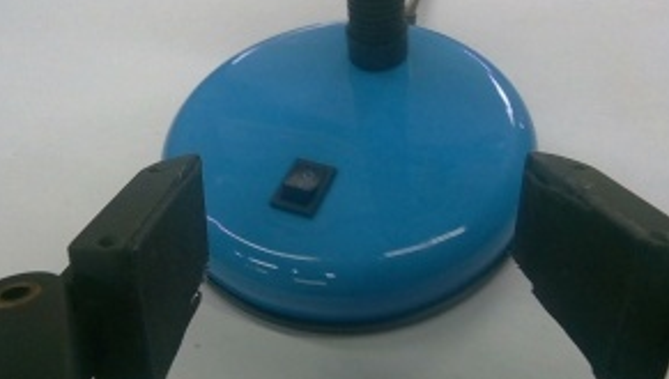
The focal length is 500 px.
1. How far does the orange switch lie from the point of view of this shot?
I don't see the orange switch anywhere in the frame.
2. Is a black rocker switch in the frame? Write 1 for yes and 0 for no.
1
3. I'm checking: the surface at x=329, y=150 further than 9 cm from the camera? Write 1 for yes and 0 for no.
1
